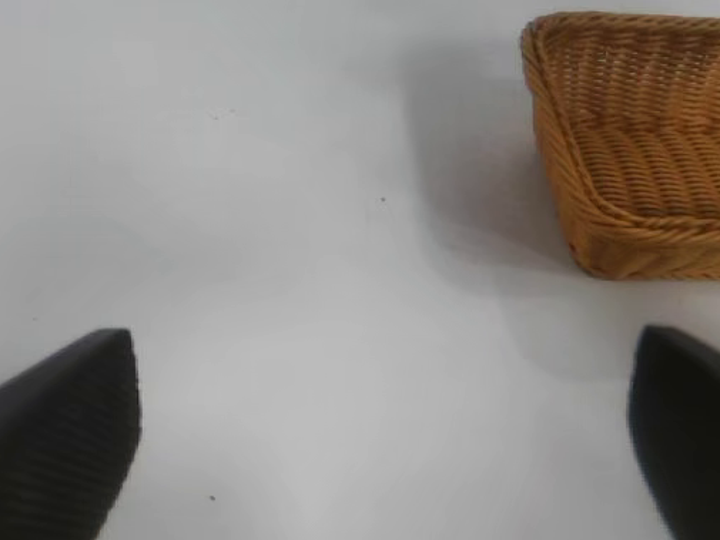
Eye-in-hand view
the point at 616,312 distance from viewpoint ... 17.4 in
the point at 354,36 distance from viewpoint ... 23.1 in
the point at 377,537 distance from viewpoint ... 14.1 in
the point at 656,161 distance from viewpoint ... 19.6 in
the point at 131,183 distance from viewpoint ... 18.9 in
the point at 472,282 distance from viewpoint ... 17.7 in
